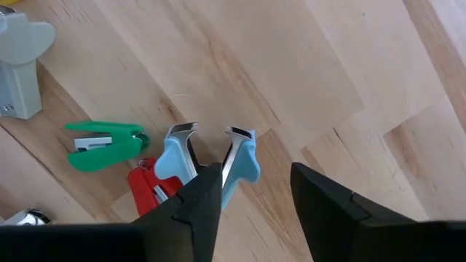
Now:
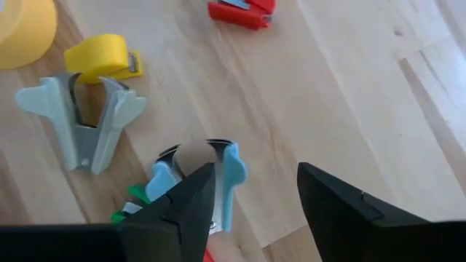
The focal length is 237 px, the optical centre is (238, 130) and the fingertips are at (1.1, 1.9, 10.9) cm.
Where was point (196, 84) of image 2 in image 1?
out of view
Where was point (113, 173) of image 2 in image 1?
[49, 114]
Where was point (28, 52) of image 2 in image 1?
out of view
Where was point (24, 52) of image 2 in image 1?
out of view
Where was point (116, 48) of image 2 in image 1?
out of view
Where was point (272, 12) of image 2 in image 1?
out of view
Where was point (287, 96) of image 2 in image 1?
out of view
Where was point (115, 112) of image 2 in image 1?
[1, 44]
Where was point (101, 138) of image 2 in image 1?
[9, 79]
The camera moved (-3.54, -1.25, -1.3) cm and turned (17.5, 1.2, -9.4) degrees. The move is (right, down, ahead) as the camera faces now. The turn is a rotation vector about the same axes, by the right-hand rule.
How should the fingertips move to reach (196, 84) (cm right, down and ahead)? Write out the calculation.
In image 1: out of view, so can't triangulate
Estimated depth ≈ 15.1 cm
Right of the camera = (x − centre x) × depth / focal length = (196 − 238) × 15.1 / 237 = -2.7 cm
Down from the camera = (y − centre y) × depth / focal length = (84 − 130) × 15.1 / 237 = -2.9 cm
From the fingertips = (right, down, depth) − fingertips = (-2.7, -2.9, 15.1) − (1.1, 1.9, 10.9) = (-3.8, -4.8, 4.2) cm
Would closing now pinch that exact spot? no
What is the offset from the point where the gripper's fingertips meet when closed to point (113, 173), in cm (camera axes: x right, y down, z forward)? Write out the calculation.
In image 1: (49, 114)
Lens distortion: small
With the camera's turn undone = (49, 114) rotated by (-17.5, -1.2, 9.4) degrees = (39, 155)
Parallax in x = 39 − 113 = -74 px
Pixels from centre = 39 − 238 = -199 px
Depth = (focal length × move right − pixels from centre × move ahead) / parallax = (237 × (-3.54) − (-199) × (-1.3)) / (-74) = (-838.98 − 258.7) / (-74) = -1097.68 / (-74) = 14.8 cm
Right of the camera = (x − centre x) × depth / focal length = (113 − 238) × 14.8 / 237 = -7.8 cm
Down from the camera = (y − centre y) × depth / focal length = (173 − 130) × 14.8 / 237 = 2.7 cm
From the fingertips = (right, down, depth) − fingertips = (-7.8, 2.7, 14.8) − (1.1, 1.9, 10.9) = (-8.9, 0.8, 3.9) cm
Would closing now pinch that exact spot? no
